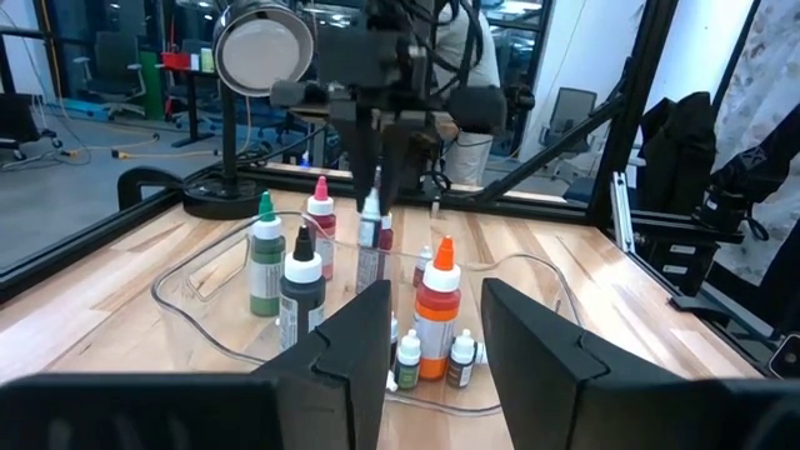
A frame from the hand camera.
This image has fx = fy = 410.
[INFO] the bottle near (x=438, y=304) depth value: 12 inches
